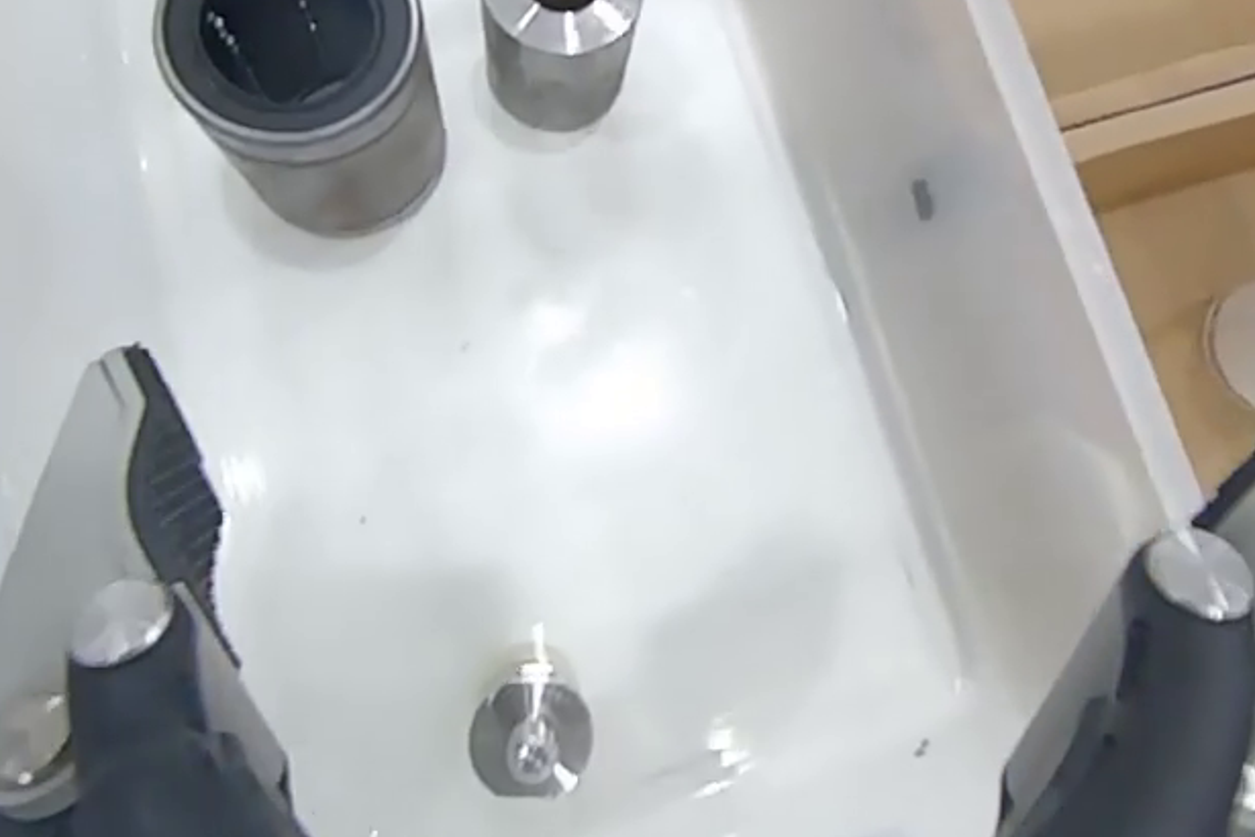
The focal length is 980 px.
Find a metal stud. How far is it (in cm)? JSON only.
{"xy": [535, 733], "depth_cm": 23.1}
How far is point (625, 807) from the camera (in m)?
0.234
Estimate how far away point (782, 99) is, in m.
0.273
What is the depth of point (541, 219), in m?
0.260
